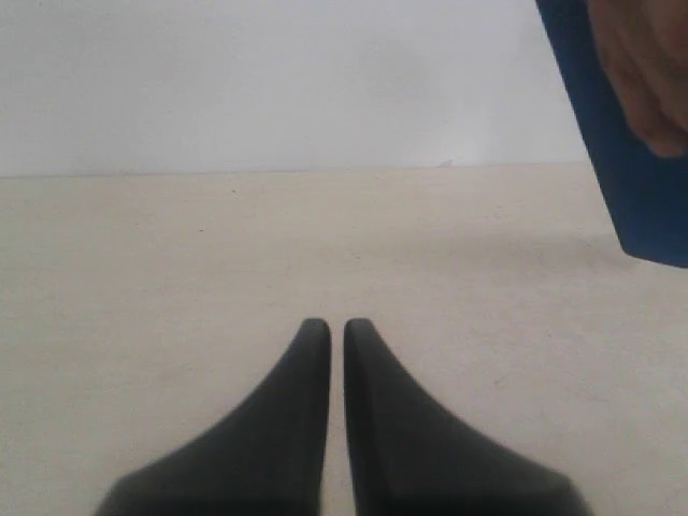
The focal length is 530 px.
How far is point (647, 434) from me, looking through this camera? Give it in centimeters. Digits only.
36.5
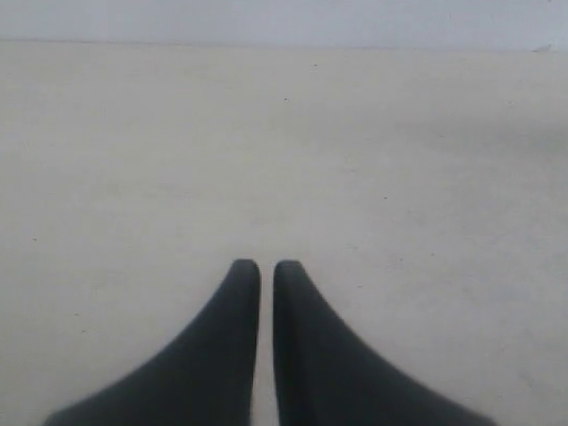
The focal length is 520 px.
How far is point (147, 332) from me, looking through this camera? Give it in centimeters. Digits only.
31.5
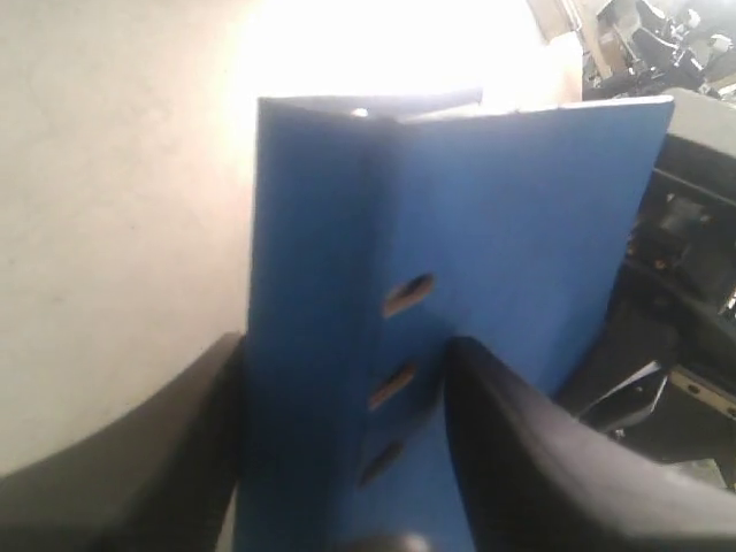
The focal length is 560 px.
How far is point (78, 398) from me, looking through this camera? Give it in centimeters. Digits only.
16.1
